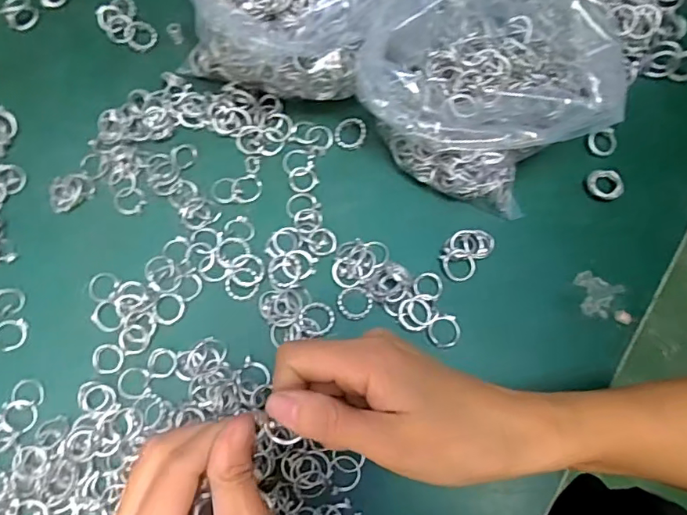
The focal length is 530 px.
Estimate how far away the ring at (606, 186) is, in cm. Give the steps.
Opposite edges: (584, 186), (624, 186)
Real span ~ 2.9 cm
Span in pixels = 624 - 584 = 40 px
Distance from the camera = focal length * real span / span in pixels = 530 * 2.9 / 40 = 38.4 cm
